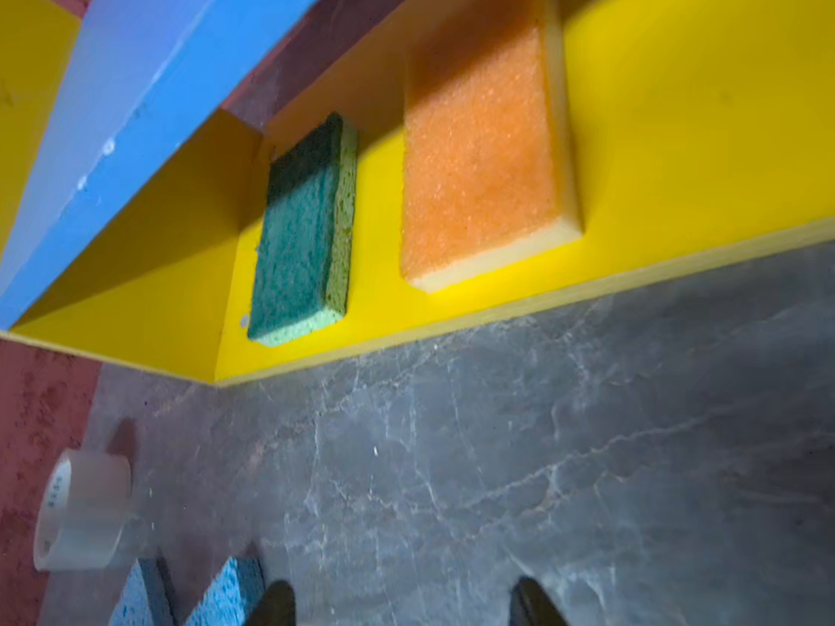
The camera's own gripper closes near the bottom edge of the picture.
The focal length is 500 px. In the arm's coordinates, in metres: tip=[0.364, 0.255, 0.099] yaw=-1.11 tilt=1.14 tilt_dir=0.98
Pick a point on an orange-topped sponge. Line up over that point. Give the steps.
Orange-topped sponge: pixel (488, 188)
Going straight down, the gripper lands at: (596, 596)
Offset right in the picture ≈ -0.001 m
Offset up in the picture ≈ 0.124 m
Picture right, in the arm's axes = (cos(yaw), sin(yaw)) = (cos(-1.11), sin(-1.11)) = (0.445, -0.896)
Picture up, in the arm's axes = (-sin(yaw), cos(yaw)) = (0.896, 0.445)
Move = offset right × picture right + offset up × picture up = -0.001 × (0.445, -0.896) + 0.124 × (0.896, 0.445) = (0.111, 0.056) m
Target = tip + move = (0.364, 0.255) + (0.111, 0.056) = (0.475, 0.311) m
Distance to move = √(0.111² + 0.056²) = 0.124 m
Lined up before the move (within 0.02 m)? 0.124 ≥ 0.02, so no
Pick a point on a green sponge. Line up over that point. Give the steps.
Green sponge: pixel (307, 234)
Going straight down, the gripper lands at: (596, 596)
Offset right in the picture ≈ -0.114 m
Offset up in the picture ≈ 0.162 m
Picture right, in the arm's axes = (cos(yaw), sin(yaw)) = (cos(-1.11), sin(-1.11)) = (0.445, -0.896)
Picture up, in the arm's axes = (-sin(yaw), cos(yaw)) = (0.896, 0.445)
Move = offset right × picture right + offset up × picture up = -0.114 × (0.445, -0.896) + 0.162 × (0.896, 0.445) = (0.094, 0.174) m
Target = tip + move = (0.364, 0.255) + (0.094, 0.174) = (0.458, 0.429) m
Distance to move = √(0.094² + 0.174²) = 0.198 m
Lined up before the move (within 0.02 m)? 0.198 ≥ 0.02, so no
